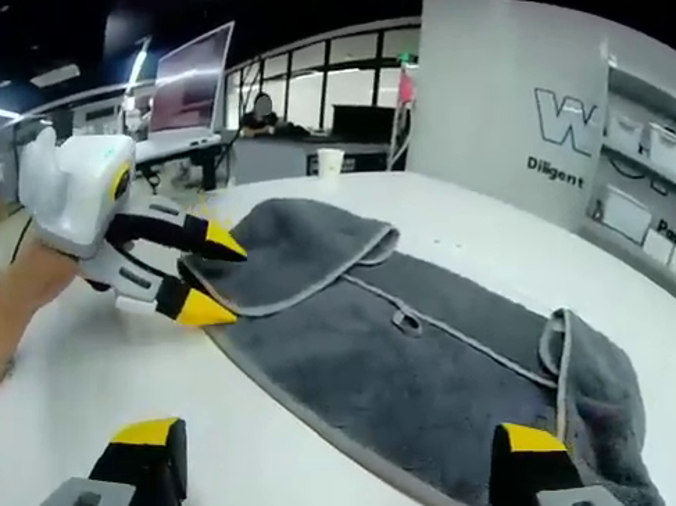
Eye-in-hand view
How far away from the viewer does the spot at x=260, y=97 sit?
approx. 2.91 m
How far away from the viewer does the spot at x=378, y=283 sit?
approx. 0.30 m
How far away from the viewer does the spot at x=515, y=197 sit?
approx. 2.20 m
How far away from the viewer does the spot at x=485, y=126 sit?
approx. 2.20 m
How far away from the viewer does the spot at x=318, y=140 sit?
approx. 2.34 m
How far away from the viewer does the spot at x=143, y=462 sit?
approx. 0.06 m
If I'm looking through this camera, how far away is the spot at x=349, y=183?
approx. 0.77 m
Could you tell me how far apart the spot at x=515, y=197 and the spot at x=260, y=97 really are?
approx. 2.77 m
